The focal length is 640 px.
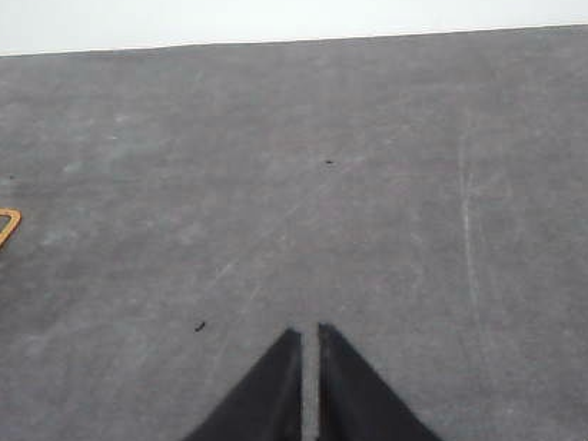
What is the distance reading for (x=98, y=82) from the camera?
0.619 meters

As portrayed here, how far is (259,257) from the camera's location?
367 mm

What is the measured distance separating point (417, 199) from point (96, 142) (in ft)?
0.842

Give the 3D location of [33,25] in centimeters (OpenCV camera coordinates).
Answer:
(-27.6, -20.8, 69.0)

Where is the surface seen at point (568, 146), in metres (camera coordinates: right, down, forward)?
(0.197, -0.053, 0.459)

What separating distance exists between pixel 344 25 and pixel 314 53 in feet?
0.193

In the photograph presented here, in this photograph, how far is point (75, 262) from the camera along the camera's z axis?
37.2 cm

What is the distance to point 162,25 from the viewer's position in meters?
0.691

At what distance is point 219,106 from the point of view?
55.5cm

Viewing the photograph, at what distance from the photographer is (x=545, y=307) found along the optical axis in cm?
31.9

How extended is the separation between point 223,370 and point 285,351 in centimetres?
19.0

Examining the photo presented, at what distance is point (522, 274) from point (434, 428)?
0.380 feet

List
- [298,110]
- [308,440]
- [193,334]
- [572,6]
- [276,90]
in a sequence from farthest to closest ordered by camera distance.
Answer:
[572,6]
[276,90]
[298,110]
[193,334]
[308,440]

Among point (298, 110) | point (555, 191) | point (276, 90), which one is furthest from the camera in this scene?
point (276, 90)

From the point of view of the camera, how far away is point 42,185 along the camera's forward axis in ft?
1.483

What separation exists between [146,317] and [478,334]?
0.533 feet

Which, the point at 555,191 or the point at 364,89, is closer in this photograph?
the point at 555,191

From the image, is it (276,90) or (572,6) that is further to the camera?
(572,6)

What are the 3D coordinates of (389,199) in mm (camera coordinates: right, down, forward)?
(61, -13, 411)

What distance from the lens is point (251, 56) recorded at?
66.5cm

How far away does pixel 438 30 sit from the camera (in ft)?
2.287

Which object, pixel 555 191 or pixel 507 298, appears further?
pixel 555 191

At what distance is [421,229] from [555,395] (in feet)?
0.432
